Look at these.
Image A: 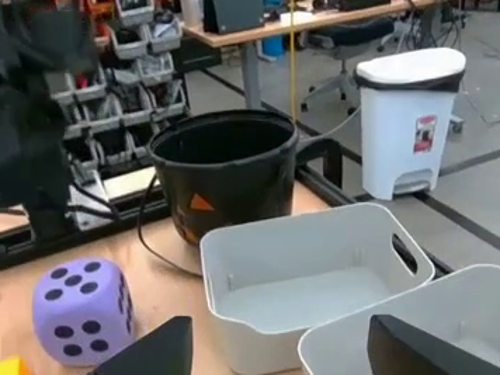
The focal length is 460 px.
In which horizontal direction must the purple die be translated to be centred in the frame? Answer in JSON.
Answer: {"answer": "right"}
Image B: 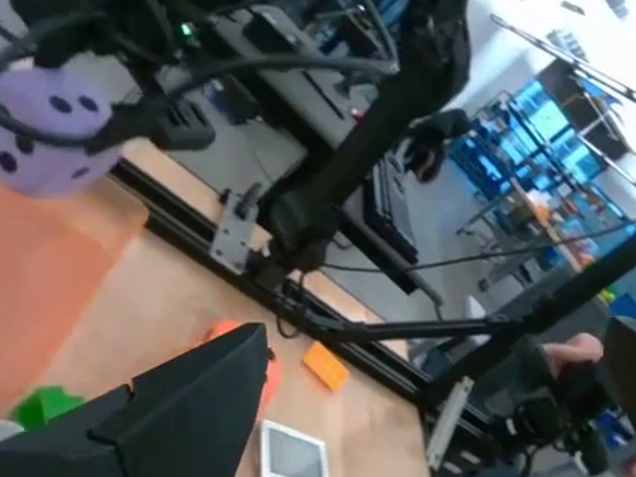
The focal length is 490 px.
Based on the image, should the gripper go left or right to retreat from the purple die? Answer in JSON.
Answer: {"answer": "right"}
